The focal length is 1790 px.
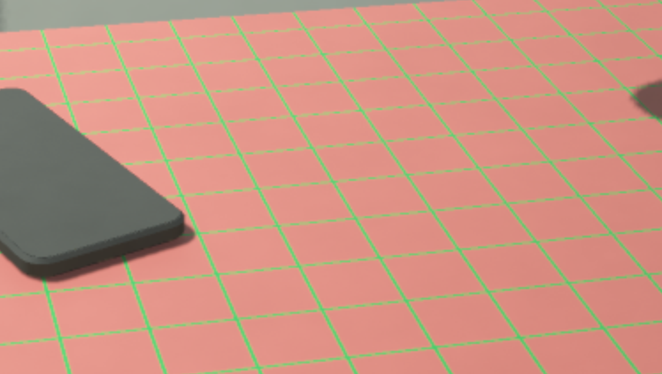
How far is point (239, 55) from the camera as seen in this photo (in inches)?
32.25

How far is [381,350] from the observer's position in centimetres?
60.6

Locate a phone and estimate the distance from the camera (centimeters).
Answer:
(30, 181), 68.3 centimeters

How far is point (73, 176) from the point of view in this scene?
689mm

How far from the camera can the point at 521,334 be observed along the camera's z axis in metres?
0.619
